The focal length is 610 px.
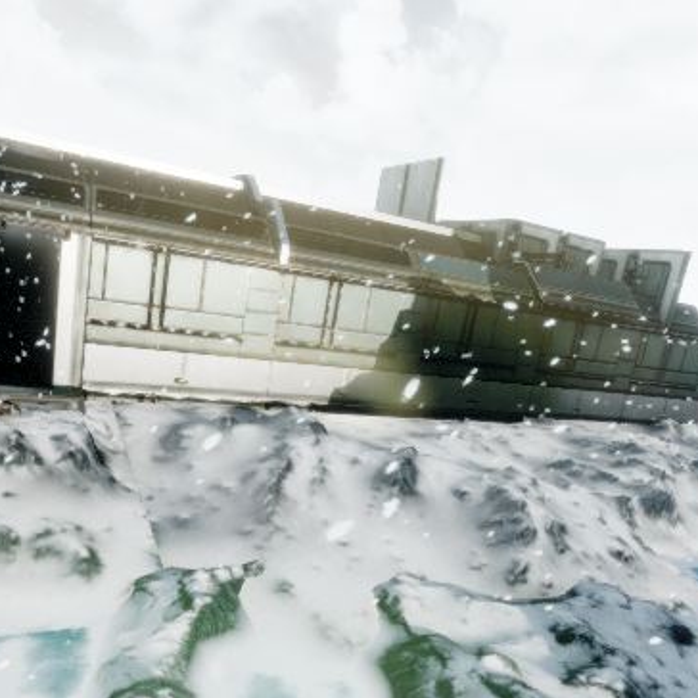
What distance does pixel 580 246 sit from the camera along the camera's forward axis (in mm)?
18708

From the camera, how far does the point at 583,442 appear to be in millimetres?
15064

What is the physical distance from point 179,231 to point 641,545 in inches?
382

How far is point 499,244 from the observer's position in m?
17.7

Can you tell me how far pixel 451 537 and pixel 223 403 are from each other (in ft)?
17.9

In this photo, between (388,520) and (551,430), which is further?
(551,430)

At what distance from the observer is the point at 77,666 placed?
5265mm

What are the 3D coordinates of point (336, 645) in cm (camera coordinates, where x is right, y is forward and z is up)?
(-13, 610, -311)

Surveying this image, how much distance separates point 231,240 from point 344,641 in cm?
834

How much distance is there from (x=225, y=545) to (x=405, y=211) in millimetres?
16427

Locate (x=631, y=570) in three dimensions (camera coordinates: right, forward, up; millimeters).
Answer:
(4137, 9077, -3293)

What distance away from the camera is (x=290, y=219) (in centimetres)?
1463

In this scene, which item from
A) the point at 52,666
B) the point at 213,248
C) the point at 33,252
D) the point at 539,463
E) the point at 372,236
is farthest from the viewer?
the point at 372,236

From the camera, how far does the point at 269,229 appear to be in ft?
42.8

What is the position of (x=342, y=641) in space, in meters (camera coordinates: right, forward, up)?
(-0.07, 6.15, -3.09)

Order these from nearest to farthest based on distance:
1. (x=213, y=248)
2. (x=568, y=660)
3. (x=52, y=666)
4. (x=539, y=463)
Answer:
(x=52, y=666) → (x=568, y=660) → (x=213, y=248) → (x=539, y=463)

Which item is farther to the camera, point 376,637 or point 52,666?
point 376,637

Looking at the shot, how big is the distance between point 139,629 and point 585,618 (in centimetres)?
530

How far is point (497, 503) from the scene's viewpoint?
9.47 meters

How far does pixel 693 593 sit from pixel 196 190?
39.2 feet

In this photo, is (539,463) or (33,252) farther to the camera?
(539,463)

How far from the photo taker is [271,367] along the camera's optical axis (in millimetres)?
12480

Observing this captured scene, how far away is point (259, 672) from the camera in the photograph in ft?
18.6
